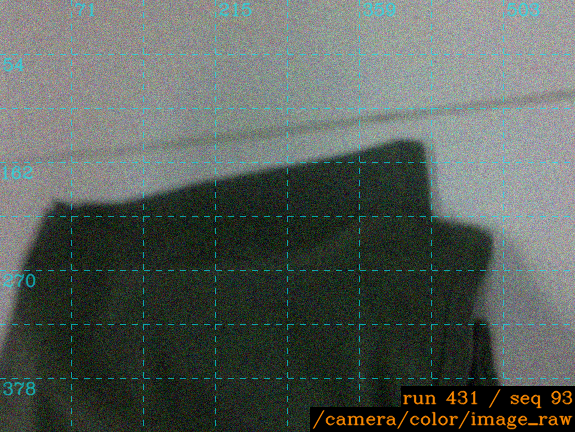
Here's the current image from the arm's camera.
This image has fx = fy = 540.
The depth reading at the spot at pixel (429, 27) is 334 millimetres.
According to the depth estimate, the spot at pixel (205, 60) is 398 millimetres from the camera.
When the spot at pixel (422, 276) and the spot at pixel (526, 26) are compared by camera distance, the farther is the spot at pixel (526, 26).
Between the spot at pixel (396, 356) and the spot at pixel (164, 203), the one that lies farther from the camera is the spot at pixel (164, 203).
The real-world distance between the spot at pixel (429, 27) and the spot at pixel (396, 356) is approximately 200 millimetres.
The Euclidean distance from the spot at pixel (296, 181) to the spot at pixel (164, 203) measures 90 millimetres.
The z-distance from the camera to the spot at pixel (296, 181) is 317 millimetres.
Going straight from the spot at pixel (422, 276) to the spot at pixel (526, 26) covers 158 millimetres.
